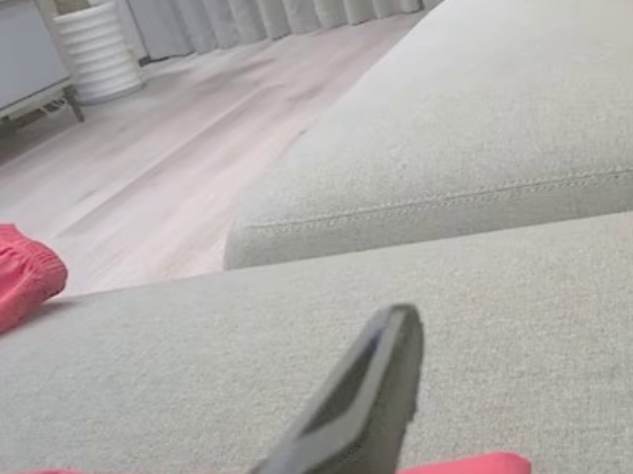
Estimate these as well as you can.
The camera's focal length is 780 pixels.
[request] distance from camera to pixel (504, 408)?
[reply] 28.6 cm
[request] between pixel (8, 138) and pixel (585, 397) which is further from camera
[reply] pixel (8, 138)
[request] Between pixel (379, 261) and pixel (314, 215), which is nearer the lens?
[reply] pixel (379, 261)
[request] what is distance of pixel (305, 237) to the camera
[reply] 70.0 cm
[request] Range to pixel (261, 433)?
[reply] 33.3 cm
